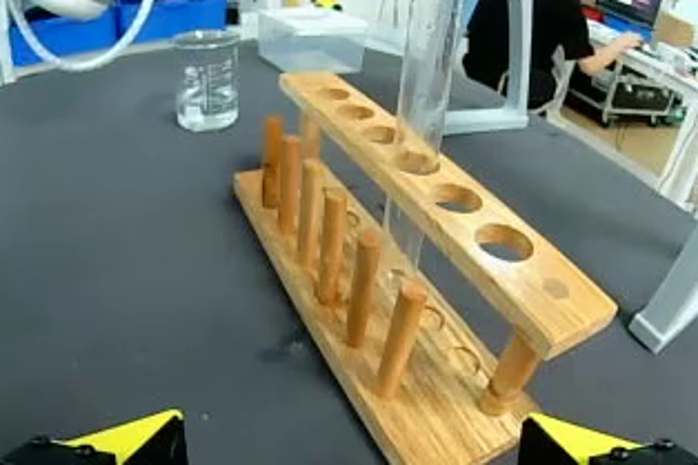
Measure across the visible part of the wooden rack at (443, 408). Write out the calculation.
Physical size ≈ 10.1 cm
Opposite edges: (323, 349), (470, 176)
Size in the image = √((470 - 323)² + (349 - 176)²) = 227 px
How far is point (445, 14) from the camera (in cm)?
15.6
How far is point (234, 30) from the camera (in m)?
1.70
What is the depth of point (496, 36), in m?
1.56
